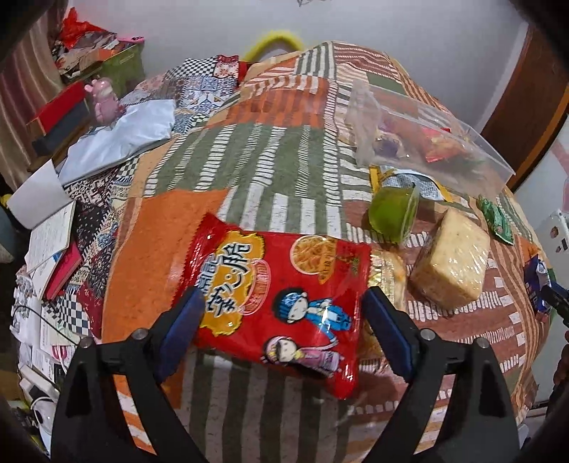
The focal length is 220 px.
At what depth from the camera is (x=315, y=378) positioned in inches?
3.48

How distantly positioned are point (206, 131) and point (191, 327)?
0.254 m

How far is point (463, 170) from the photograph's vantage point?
0.674 feet

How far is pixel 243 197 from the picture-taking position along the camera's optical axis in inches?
6.85

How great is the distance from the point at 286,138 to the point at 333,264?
17.8 centimetres

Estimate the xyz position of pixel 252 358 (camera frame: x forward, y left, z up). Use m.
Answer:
(0.093, 0.016, -0.063)

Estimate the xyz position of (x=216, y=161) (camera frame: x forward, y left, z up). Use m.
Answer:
(0.222, 0.075, 0.074)

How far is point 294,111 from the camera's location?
29.7 centimetres

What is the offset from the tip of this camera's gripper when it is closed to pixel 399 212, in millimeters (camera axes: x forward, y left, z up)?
(23, -89, 49)

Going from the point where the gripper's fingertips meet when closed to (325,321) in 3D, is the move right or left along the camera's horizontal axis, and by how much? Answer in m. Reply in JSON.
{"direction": "right", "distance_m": 0.019}

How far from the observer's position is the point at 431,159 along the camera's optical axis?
0.209 m

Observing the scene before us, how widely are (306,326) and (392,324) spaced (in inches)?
1.61

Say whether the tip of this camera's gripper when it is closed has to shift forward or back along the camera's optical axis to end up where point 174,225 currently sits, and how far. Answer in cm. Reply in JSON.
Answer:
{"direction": "forward", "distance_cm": 3.3}

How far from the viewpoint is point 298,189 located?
0.652 feet

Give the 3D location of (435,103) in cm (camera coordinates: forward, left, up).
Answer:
(43.3, -42.5, 35.8)

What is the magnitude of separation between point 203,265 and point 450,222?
190mm

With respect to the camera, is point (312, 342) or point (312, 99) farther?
point (312, 99)

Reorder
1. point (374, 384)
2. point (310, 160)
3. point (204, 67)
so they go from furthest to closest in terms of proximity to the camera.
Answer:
point (204, 67) → point (310, 160) → point (374, 384)

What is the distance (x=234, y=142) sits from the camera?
0.780 ft

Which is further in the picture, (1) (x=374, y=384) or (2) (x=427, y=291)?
(2) (x=427, y=291)

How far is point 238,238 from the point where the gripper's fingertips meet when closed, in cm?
4.1

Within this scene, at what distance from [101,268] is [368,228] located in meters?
0.366

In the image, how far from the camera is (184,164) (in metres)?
0.217

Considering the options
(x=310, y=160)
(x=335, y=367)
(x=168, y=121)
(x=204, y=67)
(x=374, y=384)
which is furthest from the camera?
(x=204, y=67)

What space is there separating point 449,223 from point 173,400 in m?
0.244

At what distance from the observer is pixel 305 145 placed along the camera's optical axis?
0.782ft

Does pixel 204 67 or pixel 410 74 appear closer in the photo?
pixel 204 67
